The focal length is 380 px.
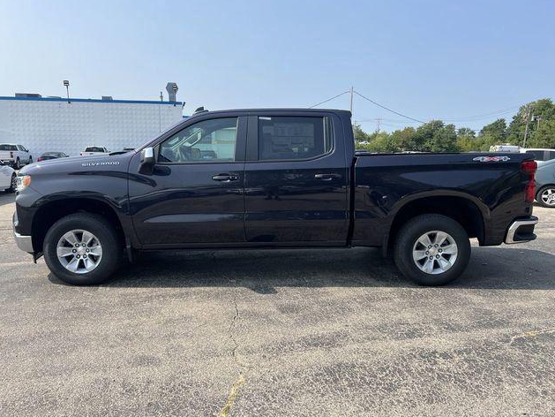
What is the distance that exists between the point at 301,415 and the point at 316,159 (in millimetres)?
2669

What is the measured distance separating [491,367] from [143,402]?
2472 mm

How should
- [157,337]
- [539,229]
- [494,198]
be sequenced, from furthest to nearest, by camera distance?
[539,229]
[494,198]
[157,337]

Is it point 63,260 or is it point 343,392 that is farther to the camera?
point 63,260

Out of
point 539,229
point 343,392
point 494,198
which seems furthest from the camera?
point 539,229

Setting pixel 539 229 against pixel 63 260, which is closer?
pixel 63 260

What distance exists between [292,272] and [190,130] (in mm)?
2149

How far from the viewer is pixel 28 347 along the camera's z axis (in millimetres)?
3111

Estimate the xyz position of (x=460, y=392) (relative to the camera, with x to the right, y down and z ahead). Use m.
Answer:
(1.22, 1.22, 2.55)

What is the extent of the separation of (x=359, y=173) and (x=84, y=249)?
323cm

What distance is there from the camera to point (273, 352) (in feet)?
9.94

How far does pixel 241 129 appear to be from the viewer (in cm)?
434

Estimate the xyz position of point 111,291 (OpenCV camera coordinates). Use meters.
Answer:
(-1.86, 0.92, 4.29)

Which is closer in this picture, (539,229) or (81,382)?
(81,382)

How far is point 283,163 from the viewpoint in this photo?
425cm

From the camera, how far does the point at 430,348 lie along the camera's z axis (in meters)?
3.09

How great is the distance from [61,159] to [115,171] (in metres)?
0.88

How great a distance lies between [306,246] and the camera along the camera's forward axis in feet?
14.6

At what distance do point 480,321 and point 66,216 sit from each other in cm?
446

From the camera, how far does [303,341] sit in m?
3.20

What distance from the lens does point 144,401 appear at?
2477 millimetres

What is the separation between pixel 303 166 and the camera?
424 cm

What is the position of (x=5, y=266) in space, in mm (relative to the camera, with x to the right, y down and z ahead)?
(-3689, 783, 5198)
